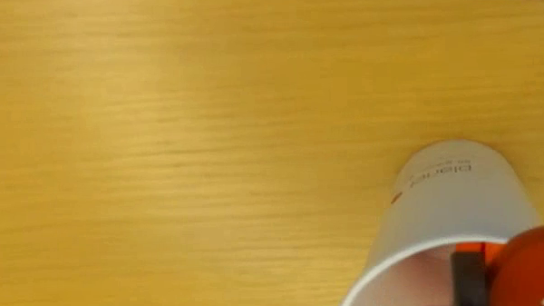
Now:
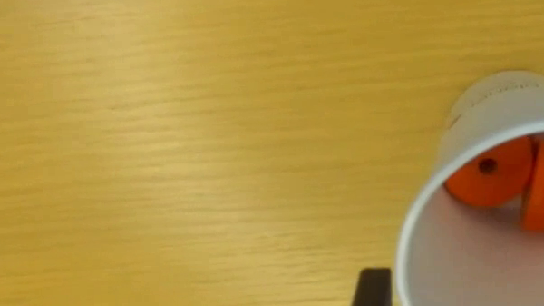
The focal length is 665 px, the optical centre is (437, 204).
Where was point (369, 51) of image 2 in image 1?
[323, 116]
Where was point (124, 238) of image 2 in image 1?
[98, 273]
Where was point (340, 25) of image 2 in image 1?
[296, 93]
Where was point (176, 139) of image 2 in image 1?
[145, 188]
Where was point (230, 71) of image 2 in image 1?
[195, 130]
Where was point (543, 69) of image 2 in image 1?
[482, 135]
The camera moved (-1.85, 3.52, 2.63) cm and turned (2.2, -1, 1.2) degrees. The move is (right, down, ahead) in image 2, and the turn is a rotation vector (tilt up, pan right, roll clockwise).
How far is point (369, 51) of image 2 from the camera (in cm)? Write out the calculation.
In image 1: (323, 116)
Lens distortion: small
Corrected for the turn = (323, 116) rotated by (-2.2, 1, -1.2) degrees = (334, 144)
Disparity in y = 144 - 51 = 93 px
Pixels from centre = 144 - 204 = -60 px
Depth = (focal length × move down - pixels from centre × move ahead) / disparity = (665 × 3.52 - (-60) × 2.63) / 93 = (2340.8 - (-157.8)) / 93 = 2498.6 / 93 = 26.9 cm
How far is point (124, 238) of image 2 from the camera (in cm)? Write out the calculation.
In image 1: (98, 273)
Lens distortion: small
Corrected for the turn = (98, 273) rotated by (-2.2, 1, -1.2) degrees = (113, 305)
Disparity in y = 305 - 238 = 67 px
Pixels from centre = 305 - 204 = 101 px
Depth = (focal length × move down - pixels from centre × move ahead) / disparity = (665 × 3.52 - 101 × 2.63) / 67 = (2340.8 - 265.63) / 67 = 2075.17 / 67 = 31.0 cm
